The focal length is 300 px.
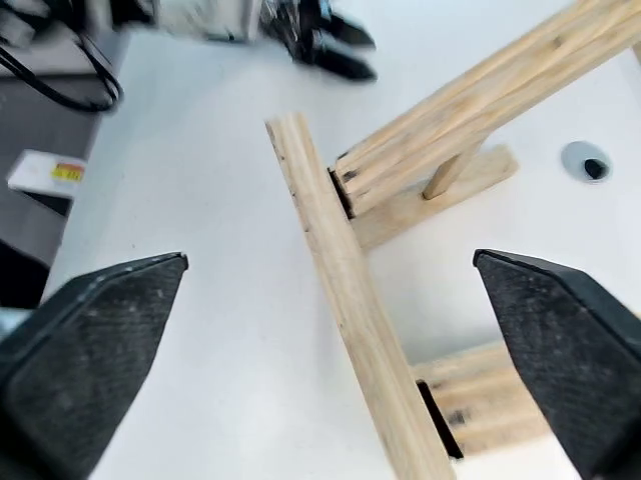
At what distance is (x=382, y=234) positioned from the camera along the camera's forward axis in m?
0.309

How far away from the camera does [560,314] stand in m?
0.064

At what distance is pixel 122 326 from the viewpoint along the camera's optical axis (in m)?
0.068

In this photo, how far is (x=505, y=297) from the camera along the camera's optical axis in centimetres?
8.4

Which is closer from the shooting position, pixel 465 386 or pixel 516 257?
pixel 516 257

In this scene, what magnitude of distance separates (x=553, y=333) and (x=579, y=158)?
1.298 ft

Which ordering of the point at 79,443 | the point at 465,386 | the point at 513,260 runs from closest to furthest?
the point at 79,443, the point at 513,260, the point at 465,386

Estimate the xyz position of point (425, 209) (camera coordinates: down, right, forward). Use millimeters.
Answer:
(-42, 103, 322)

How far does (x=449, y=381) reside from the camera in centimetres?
24.2

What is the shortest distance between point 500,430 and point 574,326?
0.224m

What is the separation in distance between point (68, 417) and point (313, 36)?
1.360 feet

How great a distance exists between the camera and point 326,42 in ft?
1.207

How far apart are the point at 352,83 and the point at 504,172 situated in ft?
0.698

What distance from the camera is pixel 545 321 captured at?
6.9 centimetres

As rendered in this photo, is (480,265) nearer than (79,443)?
No

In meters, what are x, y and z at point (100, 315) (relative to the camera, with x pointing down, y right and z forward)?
(0.014, -0.046, 0.062)

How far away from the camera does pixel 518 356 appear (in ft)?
0.259
